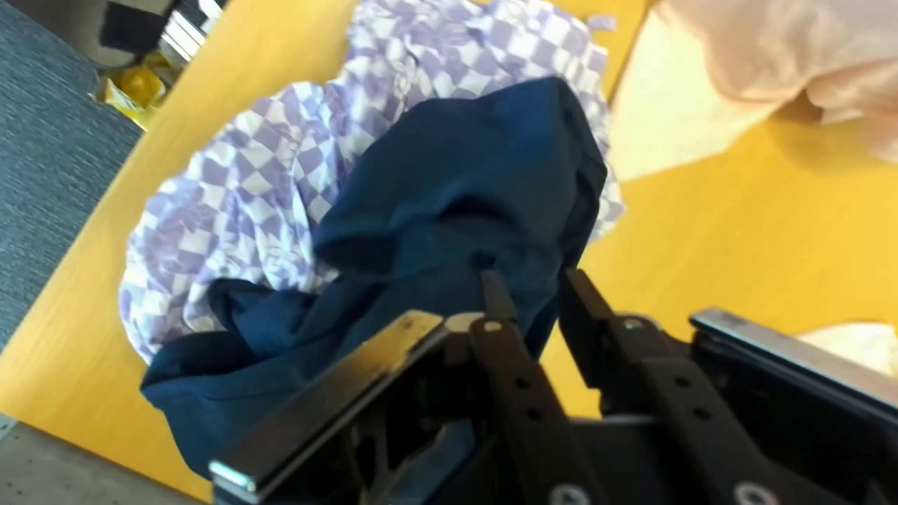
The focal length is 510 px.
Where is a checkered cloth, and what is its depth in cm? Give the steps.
Pixel: (231, 203)
Endpoints: (127, 241), (589, 30)
Size in pixels = √((589 - 127)² + (241 - 30)²) = 508 px
Actual size ≈ 30.9 cm
Distance from the camera = focal length × actual size / size in pixels = 510 × 30.9 / 508 = 31.0 cm
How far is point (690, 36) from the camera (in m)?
0.375
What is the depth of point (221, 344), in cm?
30.7
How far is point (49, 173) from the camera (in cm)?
109.4
